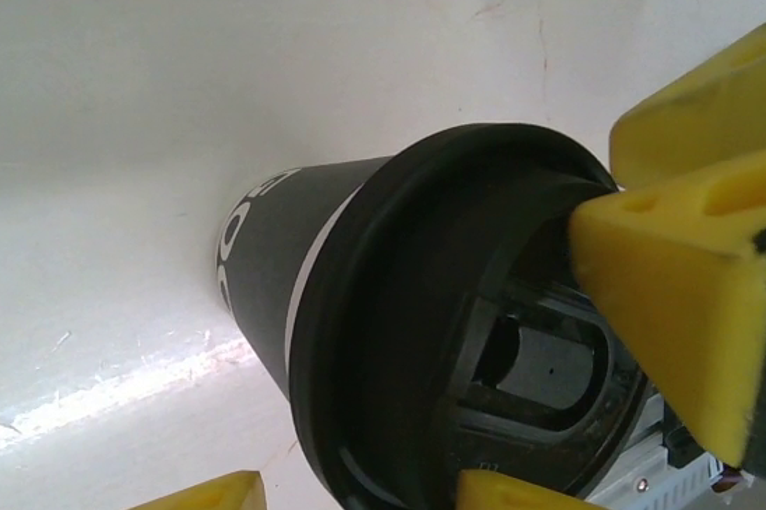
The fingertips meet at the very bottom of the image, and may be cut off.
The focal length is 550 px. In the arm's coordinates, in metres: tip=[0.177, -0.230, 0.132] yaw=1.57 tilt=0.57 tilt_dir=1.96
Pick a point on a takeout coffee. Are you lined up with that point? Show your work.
Takeout coffee: at (274, 246)
Spot straight below the gripper: (353, 491)
Gap right in the picture ≈ 0.005 m (measured in the arm's xy plane; from this camera angle, the point appears left of the landing spot)
Gap up in the picture ≈ 0.037 m
Picture right, in the arm's axes = (cos(yaw), sin(yaw)) = (cos(1.57), sin(1.57)) = (0.001, 1.000)
Picture up, in the arm's axes = (-sin(yaw), cos(yaw)) = (-1.000, 0.001)
Move = gap right × picture right + gap up × picture up = 0.005 × (0.001, 1.000) + 0.037 × (-1.000, 0.001) = (-0.037, 0.005) m
Target = tip + move = (0.177, -0.230) + (-0.037, 0.005) = (0.140, -0.225) m
Distance to move = √((-0.037)² + 0.005²) = 0.037 m
Lined up (within 0.02 m)? 0.037 ≥ 0.02, so no
